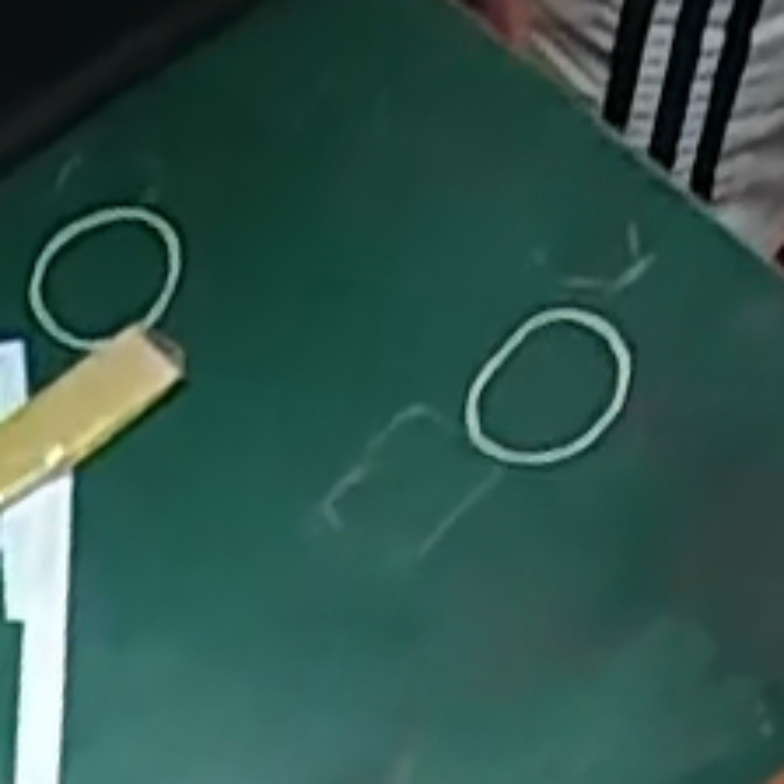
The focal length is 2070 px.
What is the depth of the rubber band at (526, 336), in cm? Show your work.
Edges: (466, 387), (632, 386)
True span: about 4.4 cm
Span in pixels = sqrt((632 - 466)^2 + (387 - 386)^2) = 166 px
Distance = focal length * true span / span in pixels = 2070 * 4.4 / 166 = 54.9 cm
